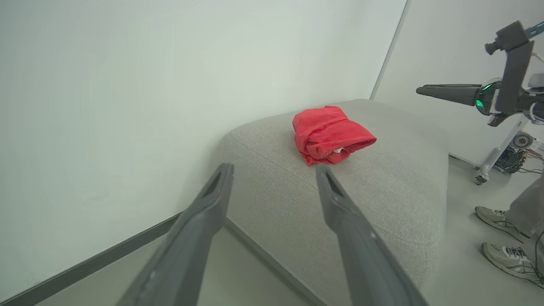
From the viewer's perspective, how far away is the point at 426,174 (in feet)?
1.595

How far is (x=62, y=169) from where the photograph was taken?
33.6 cm

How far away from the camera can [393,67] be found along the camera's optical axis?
1.427 m

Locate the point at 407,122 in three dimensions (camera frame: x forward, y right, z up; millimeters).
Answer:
(823, 544, 164)

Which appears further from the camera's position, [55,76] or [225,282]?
[225,282]

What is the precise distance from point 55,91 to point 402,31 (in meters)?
1.742

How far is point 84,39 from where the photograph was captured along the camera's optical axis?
11.06 inches

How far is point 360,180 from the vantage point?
0.414 meters

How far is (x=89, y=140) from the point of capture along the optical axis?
349 mm

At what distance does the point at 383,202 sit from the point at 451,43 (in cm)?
143.6

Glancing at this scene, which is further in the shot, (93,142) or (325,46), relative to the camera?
(325,46)

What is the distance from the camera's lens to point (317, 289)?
1.399 feet

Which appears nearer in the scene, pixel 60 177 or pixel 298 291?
pixel 60 177

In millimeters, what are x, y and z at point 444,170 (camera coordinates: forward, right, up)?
(576, 493, -23)

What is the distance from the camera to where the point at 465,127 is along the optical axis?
1.289 metres

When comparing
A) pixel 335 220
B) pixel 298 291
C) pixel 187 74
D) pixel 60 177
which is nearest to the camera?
pixel 335 220

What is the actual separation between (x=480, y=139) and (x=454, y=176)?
0.953ft

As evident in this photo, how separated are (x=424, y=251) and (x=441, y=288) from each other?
0.474m

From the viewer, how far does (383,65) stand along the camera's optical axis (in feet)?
4.805

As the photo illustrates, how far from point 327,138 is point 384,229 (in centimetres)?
18.7

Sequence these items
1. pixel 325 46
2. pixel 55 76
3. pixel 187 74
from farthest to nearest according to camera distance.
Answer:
1. pixel 325 46
2. pixel 187 74
3. pixel 55 76

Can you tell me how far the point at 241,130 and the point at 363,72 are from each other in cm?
107.3

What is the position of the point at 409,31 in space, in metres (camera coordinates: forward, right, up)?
(1.297, 0.890, 0.855)
